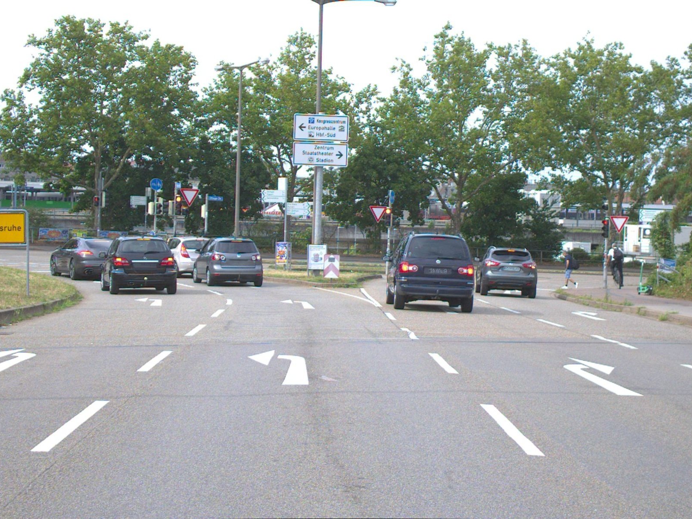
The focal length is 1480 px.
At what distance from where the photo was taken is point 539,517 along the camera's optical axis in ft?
25.9

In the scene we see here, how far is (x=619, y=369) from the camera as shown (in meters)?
17.7

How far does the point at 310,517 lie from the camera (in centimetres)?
779

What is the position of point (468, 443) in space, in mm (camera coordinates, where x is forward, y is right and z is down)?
(10593, 874, 1309)

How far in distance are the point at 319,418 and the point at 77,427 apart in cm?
193

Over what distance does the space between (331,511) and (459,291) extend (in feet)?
79.3

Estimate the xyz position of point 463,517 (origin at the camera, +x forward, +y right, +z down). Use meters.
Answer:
(7.88, 0.62, 1.36)

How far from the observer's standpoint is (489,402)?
525 inches

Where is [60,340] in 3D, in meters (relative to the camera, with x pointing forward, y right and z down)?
(19.97, -3.85, 1.09)

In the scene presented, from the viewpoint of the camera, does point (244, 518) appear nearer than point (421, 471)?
Yes

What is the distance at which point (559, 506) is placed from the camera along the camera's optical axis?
27.1 ft

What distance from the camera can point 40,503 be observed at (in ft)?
26.5

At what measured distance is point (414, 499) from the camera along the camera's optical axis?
841 cm

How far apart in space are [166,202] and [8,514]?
221 feet

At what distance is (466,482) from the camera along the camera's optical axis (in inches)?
355

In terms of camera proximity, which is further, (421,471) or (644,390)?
(644,390)

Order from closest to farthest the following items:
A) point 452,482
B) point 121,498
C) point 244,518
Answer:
point 244,518
point 121,498
point 452,482

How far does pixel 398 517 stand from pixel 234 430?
349 cm

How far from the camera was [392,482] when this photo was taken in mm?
8871

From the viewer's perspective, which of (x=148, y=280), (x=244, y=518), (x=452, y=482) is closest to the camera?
(x=244, y=518)

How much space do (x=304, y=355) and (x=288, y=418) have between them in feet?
21.0

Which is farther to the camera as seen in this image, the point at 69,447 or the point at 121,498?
the point at 69,447

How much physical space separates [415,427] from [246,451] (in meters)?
1.86
